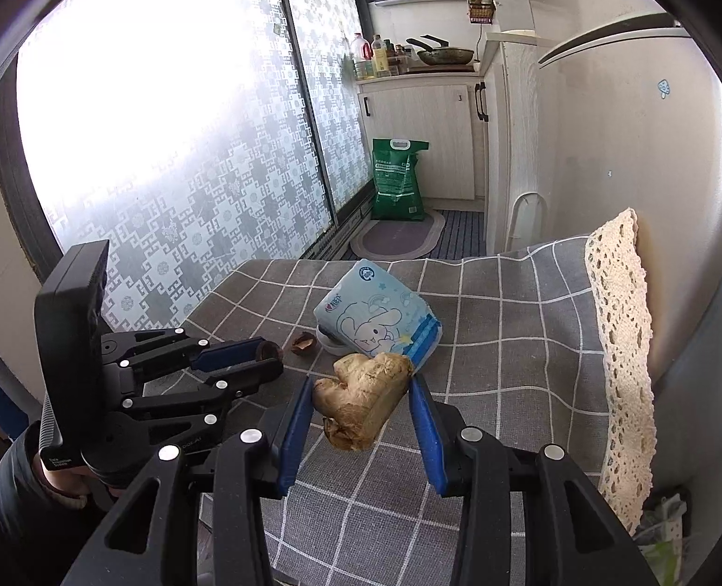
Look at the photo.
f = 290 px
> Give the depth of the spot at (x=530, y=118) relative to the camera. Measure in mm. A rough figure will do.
About 351mm
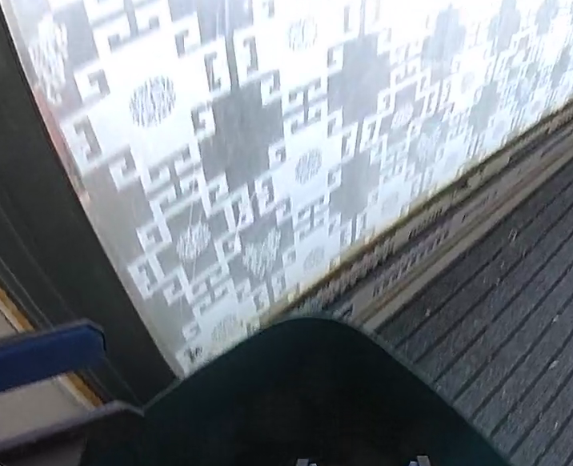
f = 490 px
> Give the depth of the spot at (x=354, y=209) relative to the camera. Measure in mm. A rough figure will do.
About 478mm
